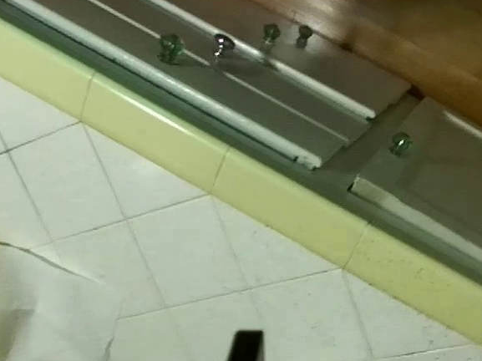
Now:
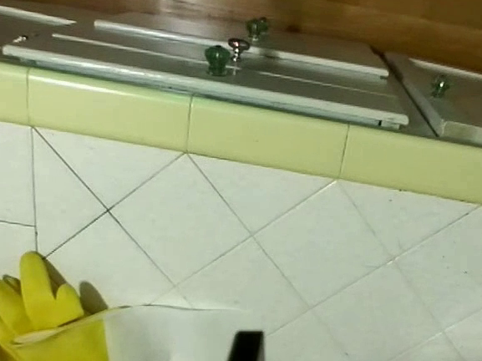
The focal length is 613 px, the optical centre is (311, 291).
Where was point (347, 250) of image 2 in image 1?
[208, 264]
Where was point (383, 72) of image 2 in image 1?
[371, 113]
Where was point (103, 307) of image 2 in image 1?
out of view
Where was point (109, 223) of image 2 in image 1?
[6, 163]
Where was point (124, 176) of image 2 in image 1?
[27, 125]
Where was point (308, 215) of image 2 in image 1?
[180, 219]
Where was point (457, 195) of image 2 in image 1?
[318, 249]
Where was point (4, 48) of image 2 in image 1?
out of view
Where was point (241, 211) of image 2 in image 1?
[121, 194]
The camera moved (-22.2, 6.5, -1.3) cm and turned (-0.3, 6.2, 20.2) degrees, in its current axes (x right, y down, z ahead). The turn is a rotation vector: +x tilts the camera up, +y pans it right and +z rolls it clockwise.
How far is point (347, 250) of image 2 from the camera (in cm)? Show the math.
Match in image 1: (208, 264)
Lens distortion: small
Without the rotation = (208, 264) rotated by (0.3, -6.2, -20.2) degrees = (136, 310)
Disparity in x = 136 - 347 = -211 px
Pixels from centre = 136 - 311 = -175 px
Depth = (focal length * move right - pixels from centre * move ahead) / disparity = (613 * (-22.2) - (-175) * (-1.3)) / (-211) = (-13608.6 - 227.5) / (-211) = -13836.1 / (-211) = 65.6 cm
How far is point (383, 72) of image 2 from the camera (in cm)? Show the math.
Match in image 1: (371, 113)
Lens distortion: small
Without the rotation = (371, 113) rotated by (0.3, -6.2, -20.2) degrees = (240, 111)
Disparity in x = 240 - 383 = -143 px
Pixels from centre = 240 - 311 = -71 px
Depth = (focal length * move right - pixels from centre * move ahead) / disparity = (613 * (-22.2) - (-71) * (-1.3)) / (-143) = (-13608.6 - 92.3) / (-143) = -13700.9 / (-143) = 95.8 cm
